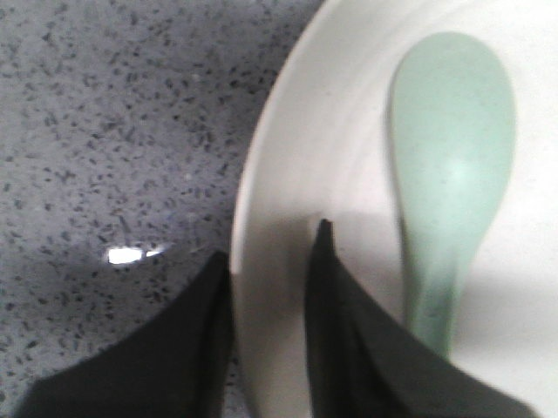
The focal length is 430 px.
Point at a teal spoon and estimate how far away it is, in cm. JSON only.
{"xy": [452, 96], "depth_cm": 12.9}
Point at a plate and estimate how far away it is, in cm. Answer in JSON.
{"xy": [318, 163], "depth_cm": 12.7}
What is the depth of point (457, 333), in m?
0.138
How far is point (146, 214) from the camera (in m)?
0.131
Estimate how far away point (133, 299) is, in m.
0.131
